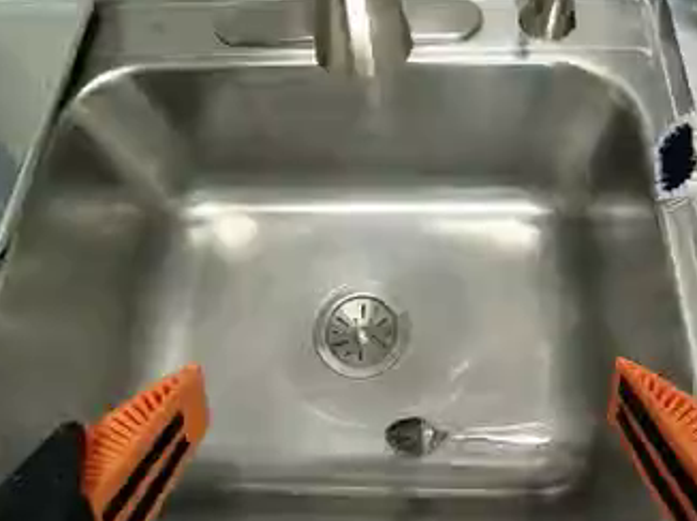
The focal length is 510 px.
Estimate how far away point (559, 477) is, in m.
0.500
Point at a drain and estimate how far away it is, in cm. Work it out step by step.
Position in the image: (358, 332)
Opposite edges: (315, 335), (405, 335)
Span in pixels = 405 - 315 = 90 px
Actual span ≈ 10.7 cm
Distance = focal length * actual span / span in pixels = 510 * 10.7 / 90 = 60.6 cm
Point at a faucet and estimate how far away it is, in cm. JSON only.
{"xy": [364, 35], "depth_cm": 25.6}
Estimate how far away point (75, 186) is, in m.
0.492
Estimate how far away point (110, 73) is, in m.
0.493
